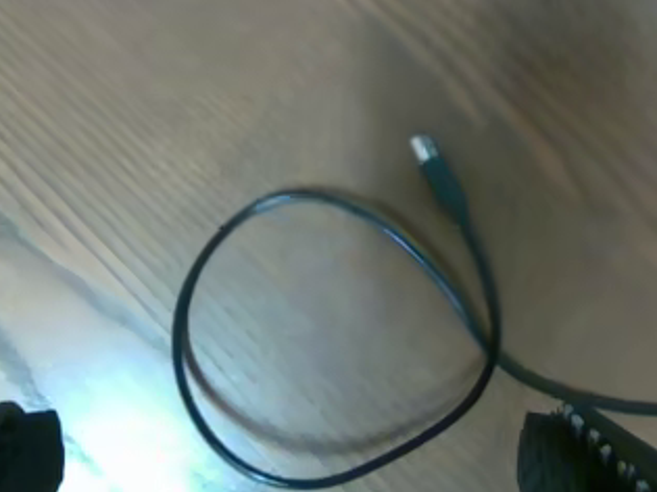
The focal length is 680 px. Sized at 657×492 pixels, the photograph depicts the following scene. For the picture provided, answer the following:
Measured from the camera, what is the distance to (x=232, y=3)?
335mm

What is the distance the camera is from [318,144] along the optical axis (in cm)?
33.1

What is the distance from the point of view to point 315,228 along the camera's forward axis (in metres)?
0.327

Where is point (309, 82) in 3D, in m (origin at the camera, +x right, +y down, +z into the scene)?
(-0.010, -0.082, 0.333)

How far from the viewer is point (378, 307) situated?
1.068ft

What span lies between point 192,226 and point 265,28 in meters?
0.106

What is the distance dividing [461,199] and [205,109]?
0.436ft

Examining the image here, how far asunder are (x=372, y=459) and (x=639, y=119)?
21.0 cm

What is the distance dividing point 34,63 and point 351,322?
0.664 feet

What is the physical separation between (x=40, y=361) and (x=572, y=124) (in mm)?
282

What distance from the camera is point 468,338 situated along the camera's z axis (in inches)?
12.86

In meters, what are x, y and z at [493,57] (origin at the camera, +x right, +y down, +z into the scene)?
(0.082, -0.095, 0.340)

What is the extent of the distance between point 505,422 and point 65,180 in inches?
9.40

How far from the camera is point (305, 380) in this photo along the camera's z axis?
321 mm

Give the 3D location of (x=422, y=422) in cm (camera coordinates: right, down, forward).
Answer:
(4.3, 8.1, 32.2)

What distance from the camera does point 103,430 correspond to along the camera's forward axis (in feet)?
1.029

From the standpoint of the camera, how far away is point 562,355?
32.9 centimetres

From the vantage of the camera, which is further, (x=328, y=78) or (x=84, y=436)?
(x=328, y=78)

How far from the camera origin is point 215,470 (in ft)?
1.035
